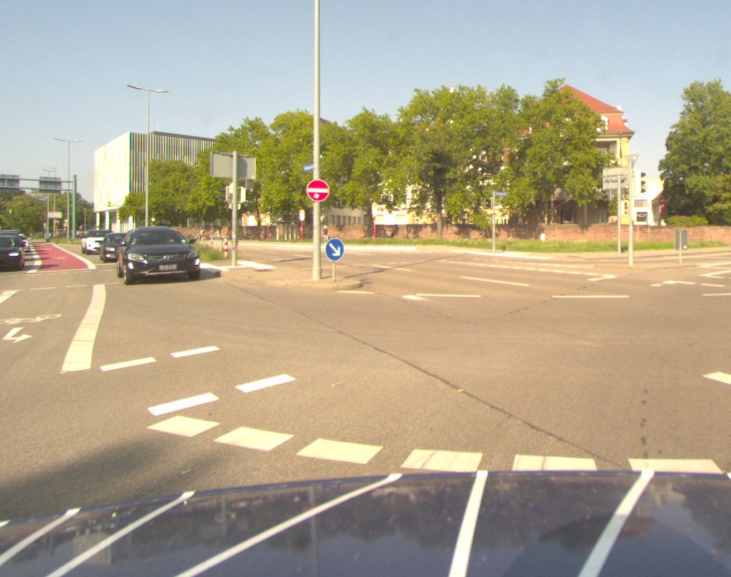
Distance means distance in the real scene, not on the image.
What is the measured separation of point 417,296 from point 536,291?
9.29 feet

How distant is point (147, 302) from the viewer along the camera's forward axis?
1306 centimetres

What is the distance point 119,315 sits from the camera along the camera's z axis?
11466 millimetres

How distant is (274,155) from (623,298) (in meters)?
61.6

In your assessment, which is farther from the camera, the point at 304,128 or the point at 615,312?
the point at 304,128

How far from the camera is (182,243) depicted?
56.9ft

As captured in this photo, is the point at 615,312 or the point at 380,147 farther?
the point at 380,147

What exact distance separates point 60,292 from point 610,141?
64.5 metres

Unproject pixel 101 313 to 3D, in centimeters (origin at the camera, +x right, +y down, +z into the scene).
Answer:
(-520, 42, 1196)

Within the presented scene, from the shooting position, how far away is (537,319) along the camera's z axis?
805 centimetres

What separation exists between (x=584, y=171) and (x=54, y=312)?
47.8 metres

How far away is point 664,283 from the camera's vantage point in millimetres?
11349

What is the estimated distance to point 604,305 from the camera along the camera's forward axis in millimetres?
8676

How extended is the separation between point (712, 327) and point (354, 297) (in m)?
7.64

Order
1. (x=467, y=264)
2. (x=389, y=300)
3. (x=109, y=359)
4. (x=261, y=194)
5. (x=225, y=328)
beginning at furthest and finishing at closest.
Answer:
(x=261, y=194) → (x=467, y=264) → (x=389, y=300) → (x=225, y=328) → (x=109, y=359)

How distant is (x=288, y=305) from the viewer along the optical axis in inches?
444

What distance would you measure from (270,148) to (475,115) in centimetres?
2809

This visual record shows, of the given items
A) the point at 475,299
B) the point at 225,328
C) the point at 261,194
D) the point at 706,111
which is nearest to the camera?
the point at 225,328

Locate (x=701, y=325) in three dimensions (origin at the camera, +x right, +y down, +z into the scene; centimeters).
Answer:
(523, 65, 676)

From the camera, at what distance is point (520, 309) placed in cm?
902

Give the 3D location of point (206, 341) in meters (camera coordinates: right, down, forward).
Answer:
(-2.21, 0.74, 8.23)

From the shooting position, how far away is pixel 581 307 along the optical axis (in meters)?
8.74

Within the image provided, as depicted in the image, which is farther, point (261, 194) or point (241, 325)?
point (261, 194)
